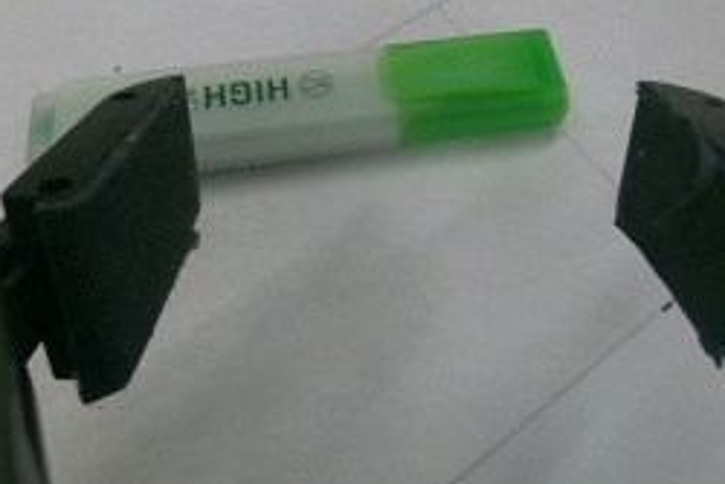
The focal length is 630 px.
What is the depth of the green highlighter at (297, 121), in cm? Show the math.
Physical size ≈ 2.4 cm
Opposite edges: (291, 58), (302, 158)
Apparent size = √((302 - 291)² + (158 - 58)²) = 101 px
Depth = focal length · physical size / apparent size = 630 · 2.4 / 101 = 15.0 cm
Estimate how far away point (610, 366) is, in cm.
12.6
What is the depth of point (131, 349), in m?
0.085
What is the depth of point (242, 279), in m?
0.135
